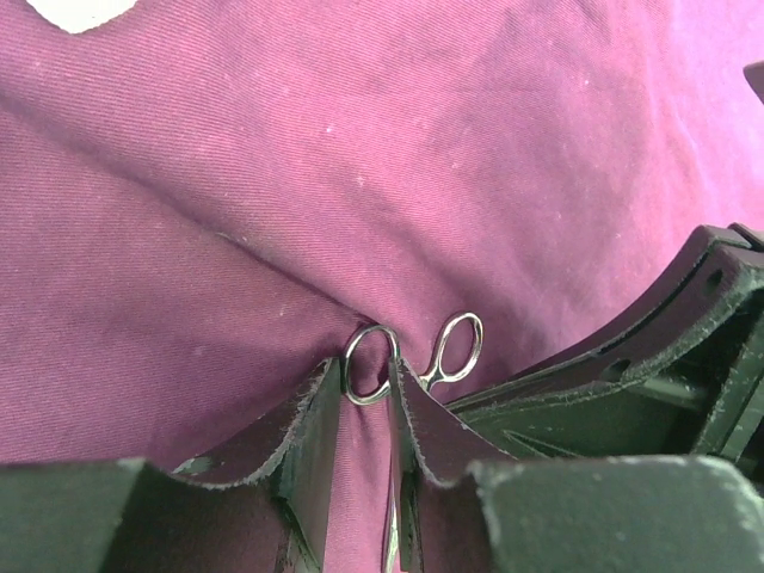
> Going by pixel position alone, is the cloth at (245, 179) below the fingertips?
no
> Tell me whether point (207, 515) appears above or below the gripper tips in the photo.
below
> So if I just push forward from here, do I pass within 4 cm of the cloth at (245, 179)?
no
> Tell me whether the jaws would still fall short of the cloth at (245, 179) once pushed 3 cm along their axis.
no
